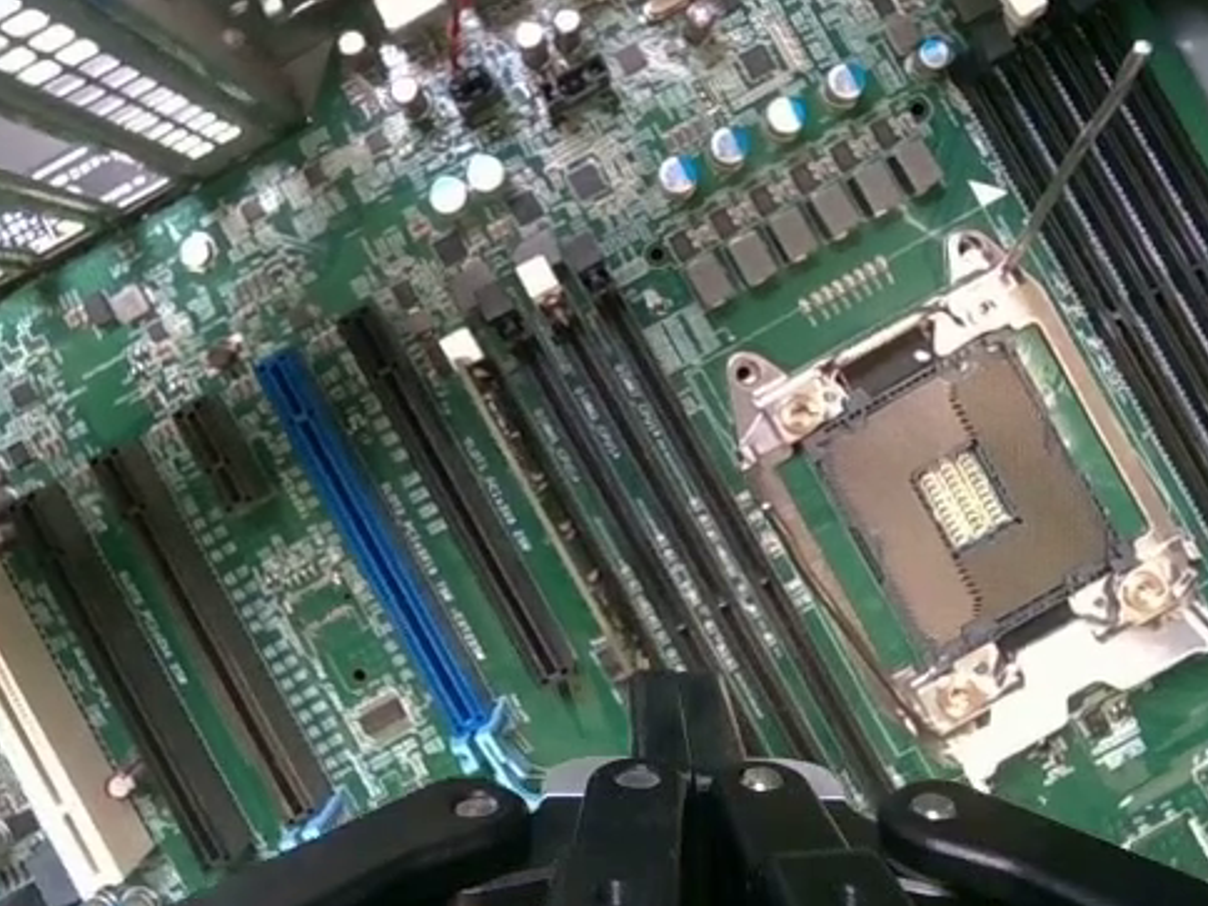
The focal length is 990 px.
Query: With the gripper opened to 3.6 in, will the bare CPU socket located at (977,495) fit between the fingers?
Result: Yes.
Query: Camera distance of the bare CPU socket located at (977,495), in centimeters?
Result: 21.6
